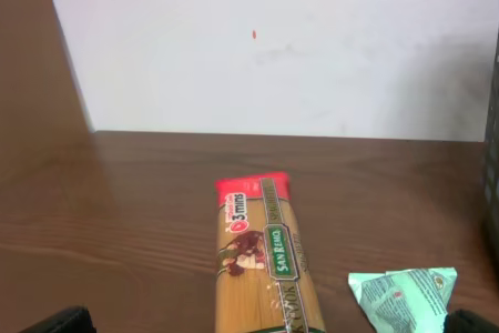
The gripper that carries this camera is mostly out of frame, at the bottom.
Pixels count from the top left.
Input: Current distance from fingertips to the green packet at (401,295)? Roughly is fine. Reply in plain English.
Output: Straight-line range from the fingertips to the green packet at (401,295): 20 centimetres.
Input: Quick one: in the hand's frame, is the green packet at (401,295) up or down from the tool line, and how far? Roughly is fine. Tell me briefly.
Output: You'd move 10 centimetres down.
